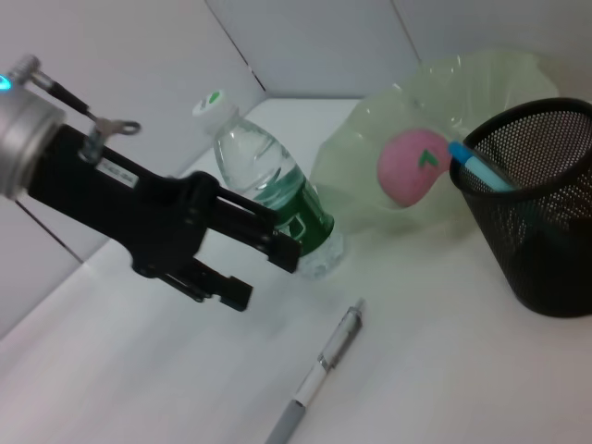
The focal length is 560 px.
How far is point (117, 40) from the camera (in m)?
0.804
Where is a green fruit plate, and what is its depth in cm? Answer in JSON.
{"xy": [481, 83], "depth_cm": 51.6}
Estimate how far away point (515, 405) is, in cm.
31.6
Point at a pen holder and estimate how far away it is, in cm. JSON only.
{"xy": [541, 223], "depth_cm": 29.8}
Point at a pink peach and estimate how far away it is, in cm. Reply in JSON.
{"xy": [412, 166], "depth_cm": 45.9}
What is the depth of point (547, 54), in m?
0.472
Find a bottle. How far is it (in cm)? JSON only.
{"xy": [276, 198], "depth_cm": 45.0}
